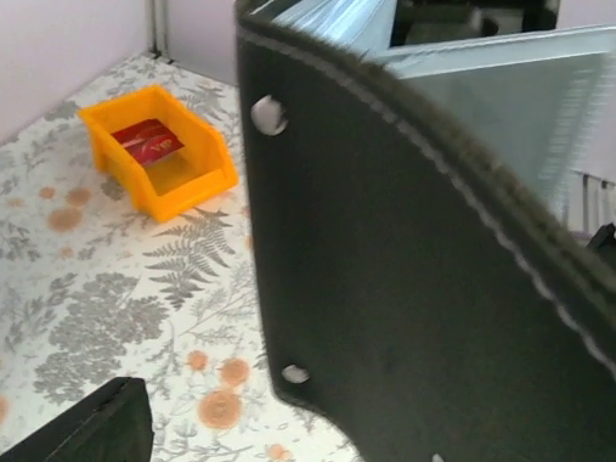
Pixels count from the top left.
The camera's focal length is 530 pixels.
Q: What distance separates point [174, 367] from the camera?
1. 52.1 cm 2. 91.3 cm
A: 1
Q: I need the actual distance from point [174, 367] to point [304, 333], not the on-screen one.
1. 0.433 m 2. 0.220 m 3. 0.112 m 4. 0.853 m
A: 1
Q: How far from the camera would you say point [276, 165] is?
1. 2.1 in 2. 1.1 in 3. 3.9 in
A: 3
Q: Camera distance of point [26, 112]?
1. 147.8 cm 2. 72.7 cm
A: 2
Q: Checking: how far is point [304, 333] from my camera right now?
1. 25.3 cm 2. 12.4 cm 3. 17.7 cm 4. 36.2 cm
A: 2
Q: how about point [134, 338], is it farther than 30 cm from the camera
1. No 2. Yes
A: 2
